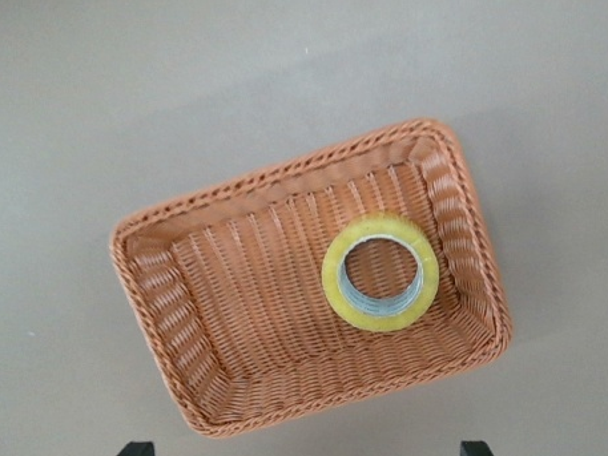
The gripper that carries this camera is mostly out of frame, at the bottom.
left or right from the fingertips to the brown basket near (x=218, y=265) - left
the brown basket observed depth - 21.6 in
